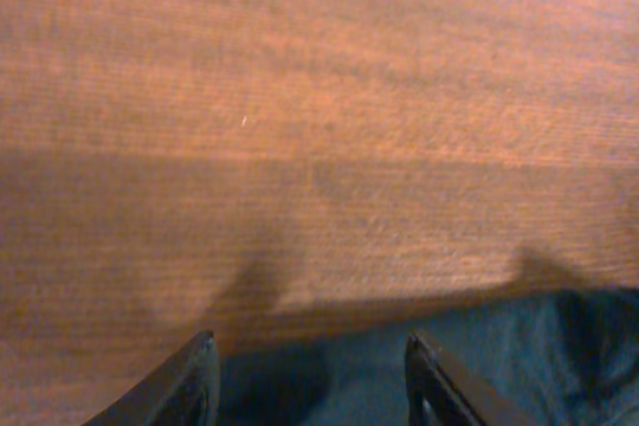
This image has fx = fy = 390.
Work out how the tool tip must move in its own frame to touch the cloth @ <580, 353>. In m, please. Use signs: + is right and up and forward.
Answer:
(0.10, -0.03, 0.03)
